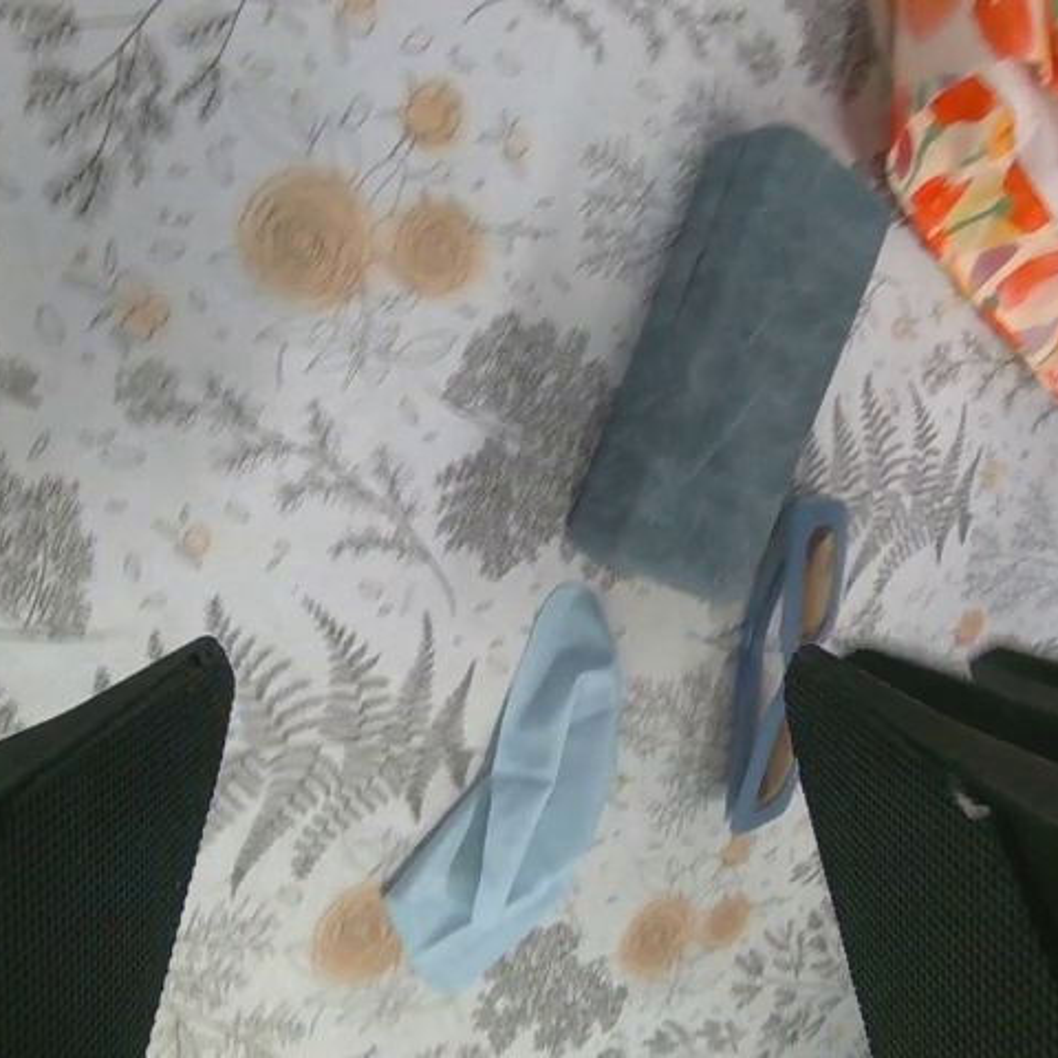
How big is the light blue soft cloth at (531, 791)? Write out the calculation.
Real size ≈ 15.0 cm
Edges: (428, 984), (612, 641)
Apparent size = sqrt((612 - 428)^2 + (984 - 641)^2) = 389 px
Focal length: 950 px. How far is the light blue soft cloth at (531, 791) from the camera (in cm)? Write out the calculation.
Distance from the camera = focal length * real size / apparent size = 950 * 15.0 / 389 = 36.6 cm
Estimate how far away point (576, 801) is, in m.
0.358
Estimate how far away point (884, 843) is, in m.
0.111
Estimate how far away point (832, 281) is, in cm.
33.7
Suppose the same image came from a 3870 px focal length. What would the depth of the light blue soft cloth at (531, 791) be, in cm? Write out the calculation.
Distance from the camera = focal length * real size / apparent size = 3870 * 15.0 / 389 = 149.2 cm
